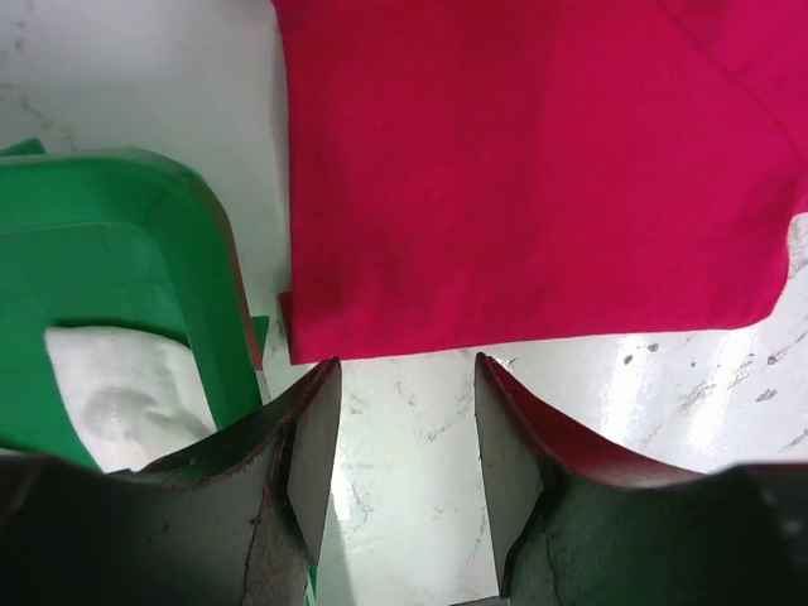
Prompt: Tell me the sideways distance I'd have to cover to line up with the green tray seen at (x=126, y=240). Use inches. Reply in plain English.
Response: Seen from the wrist camera, the green tray seen at (x=126, y=240) is offset from the fingertips by 3.3 inches left.

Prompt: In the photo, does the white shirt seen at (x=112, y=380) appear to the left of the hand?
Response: Yes

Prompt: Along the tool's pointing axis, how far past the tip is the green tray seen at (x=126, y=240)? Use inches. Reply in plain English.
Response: Along the gripper's pointing direction, the green tray seen at (x=126, y=240) lies ahead of the fingertips by 1.1 inches.

